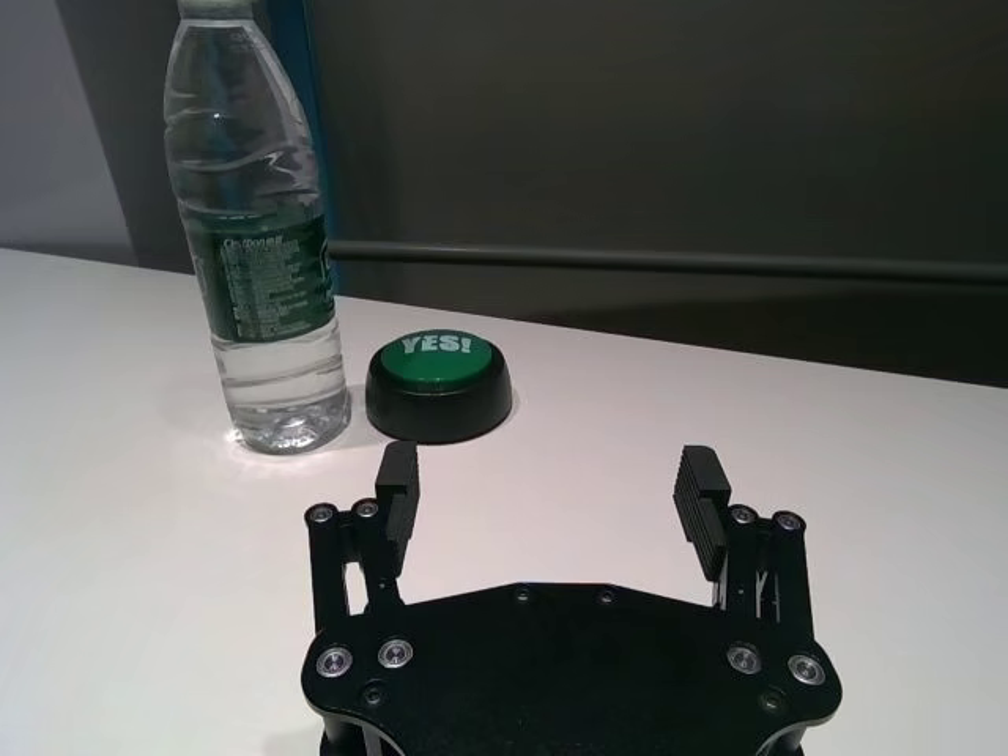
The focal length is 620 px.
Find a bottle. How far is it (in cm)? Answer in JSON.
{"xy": [243, 172], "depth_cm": 25.5}
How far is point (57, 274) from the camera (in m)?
0.56
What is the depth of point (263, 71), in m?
0.25
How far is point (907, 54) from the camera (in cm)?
72.0
